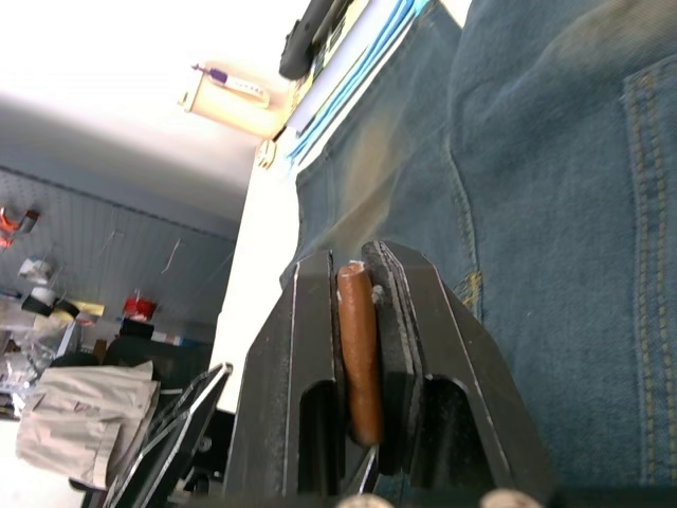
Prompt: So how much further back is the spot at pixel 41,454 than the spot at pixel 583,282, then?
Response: Close to 1.034 m.

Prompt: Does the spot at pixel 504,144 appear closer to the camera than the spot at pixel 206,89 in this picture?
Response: yes

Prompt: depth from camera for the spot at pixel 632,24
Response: The spot at pixel 632,24 sits about 0.190 m away.

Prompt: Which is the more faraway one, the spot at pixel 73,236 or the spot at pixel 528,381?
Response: It's the spot at pixel 73,236.

